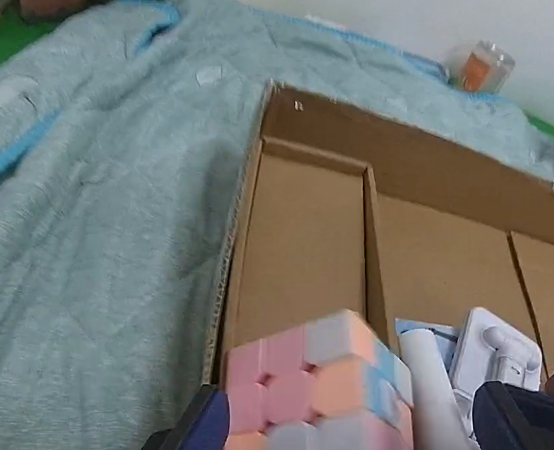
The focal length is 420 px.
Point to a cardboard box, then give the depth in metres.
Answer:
[438,147], 0.356 metres

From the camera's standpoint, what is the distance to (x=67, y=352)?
22.9cm

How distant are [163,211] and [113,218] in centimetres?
4.2

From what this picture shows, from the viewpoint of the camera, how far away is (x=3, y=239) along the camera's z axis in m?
0.238

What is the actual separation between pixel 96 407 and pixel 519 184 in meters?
0.421

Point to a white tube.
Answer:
(438,404)

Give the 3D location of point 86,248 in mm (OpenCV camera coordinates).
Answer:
(-142, 14, 286)

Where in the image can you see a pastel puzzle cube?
(316, 406)

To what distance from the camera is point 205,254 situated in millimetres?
309

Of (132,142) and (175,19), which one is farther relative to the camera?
(175,19)

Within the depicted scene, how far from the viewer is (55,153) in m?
0.300

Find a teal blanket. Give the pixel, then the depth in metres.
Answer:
[12,248], 0.238 metres

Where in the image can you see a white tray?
(486, 355)

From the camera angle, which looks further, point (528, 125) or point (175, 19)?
point (528, 125)

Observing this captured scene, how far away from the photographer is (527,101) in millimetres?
879

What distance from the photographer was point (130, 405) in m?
0.218

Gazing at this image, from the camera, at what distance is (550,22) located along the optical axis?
2.378ft

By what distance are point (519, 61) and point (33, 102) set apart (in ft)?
3.144

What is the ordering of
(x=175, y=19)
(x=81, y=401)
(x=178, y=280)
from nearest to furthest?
1. (x=81, y=401)
2. (x=178, y=280)
3. (x=175, y=19)

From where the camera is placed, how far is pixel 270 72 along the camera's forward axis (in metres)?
0.563

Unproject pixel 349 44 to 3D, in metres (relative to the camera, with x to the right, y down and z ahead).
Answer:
(0.119, -0.329, 0.698)

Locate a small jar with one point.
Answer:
(478,66)

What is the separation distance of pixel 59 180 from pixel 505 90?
37.80 inches
